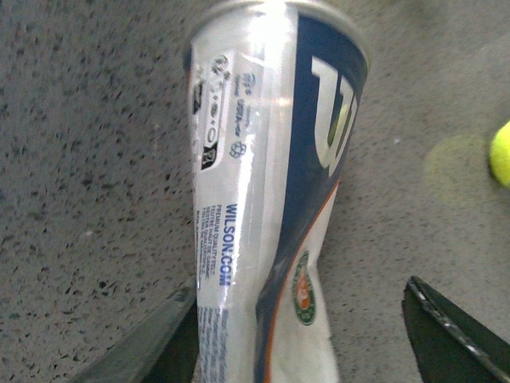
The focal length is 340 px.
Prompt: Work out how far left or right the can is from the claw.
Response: Left: 0.6 centimetres

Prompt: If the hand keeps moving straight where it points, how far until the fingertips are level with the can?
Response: 1.5 centimetres

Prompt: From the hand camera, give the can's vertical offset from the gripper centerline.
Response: Up: 5.8 centimetres

